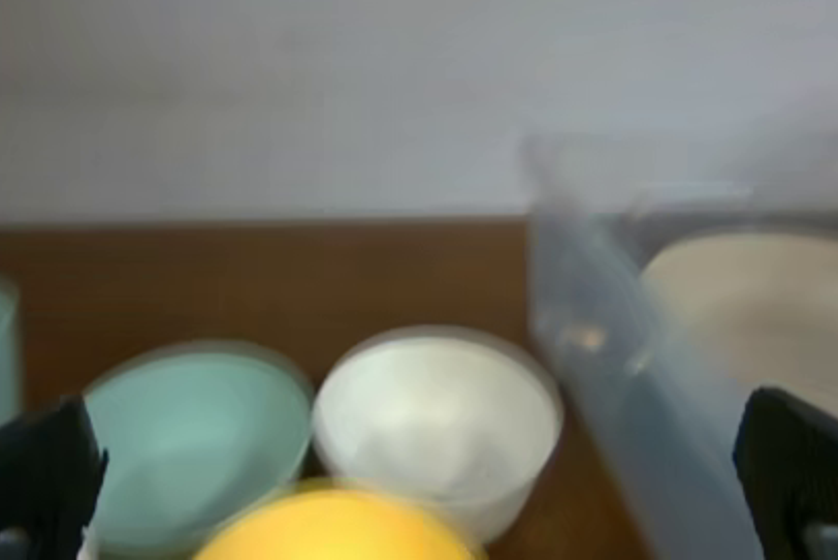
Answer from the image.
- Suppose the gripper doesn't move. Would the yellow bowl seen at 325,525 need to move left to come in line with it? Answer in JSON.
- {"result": false}
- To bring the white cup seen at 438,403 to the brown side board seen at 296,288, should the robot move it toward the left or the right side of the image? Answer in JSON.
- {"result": "left"}
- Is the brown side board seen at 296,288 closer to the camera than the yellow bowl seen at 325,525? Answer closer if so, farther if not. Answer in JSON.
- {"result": "farther"}
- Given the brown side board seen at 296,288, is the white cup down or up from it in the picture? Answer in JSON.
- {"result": "down"}
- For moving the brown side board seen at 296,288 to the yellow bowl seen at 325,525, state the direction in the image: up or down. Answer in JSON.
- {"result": "down"}
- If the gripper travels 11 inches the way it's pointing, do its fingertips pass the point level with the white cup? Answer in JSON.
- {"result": true}
